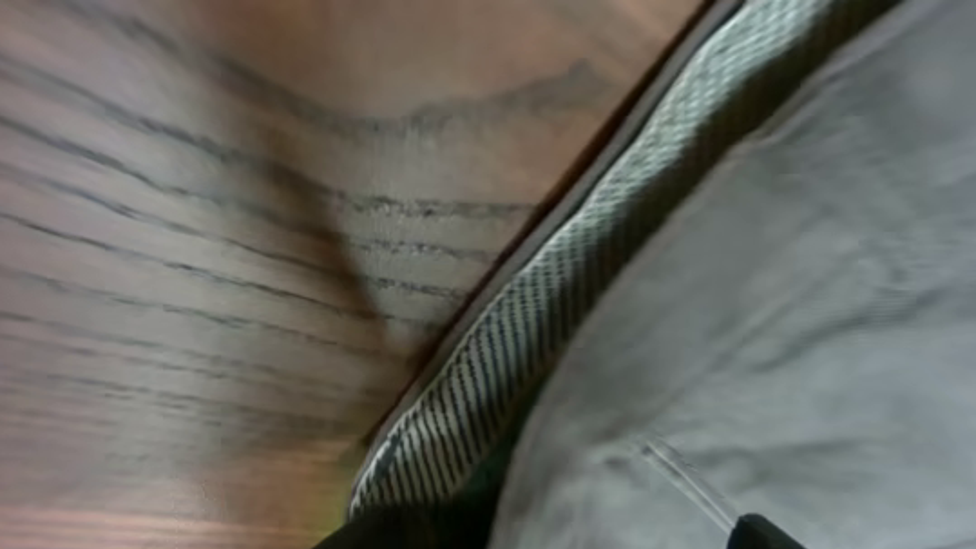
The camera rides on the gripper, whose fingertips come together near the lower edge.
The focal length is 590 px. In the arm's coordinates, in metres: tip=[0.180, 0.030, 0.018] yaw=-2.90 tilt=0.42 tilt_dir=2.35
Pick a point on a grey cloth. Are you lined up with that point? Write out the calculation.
Grey cloth: at (851, 368)
Spot straight below the gripper: (543, 439)
Gap right in the picture ≈ 0.064 m
Gap up in the picture ≈ 0.001 m
Picture right, in the arm's axes = (cos(yaw), sin(yaw)) = (cos(-2.90), sin(-2.90)) = (-0.971, -0.239)
Picture up, in the arm's axes = (-sin(yaw), cos(yaw)) = (0.239, -0.971)
Move = gap right × picture right + gap up × picture up = 0.064 × (-0.971, -0.239) + 0.001 × (0.239, -0.971) = (-0.062, -0.016) m
Target = tip + move = (0.180, 0.030) + (-0.062, -0.016) = (0.118, 0.014) m
Distance to move = √((-0.062)² + (-0.016)²) = 0.064 m
Lined up (within 0.02 m)? 0.064 ≥ 0.02, so no
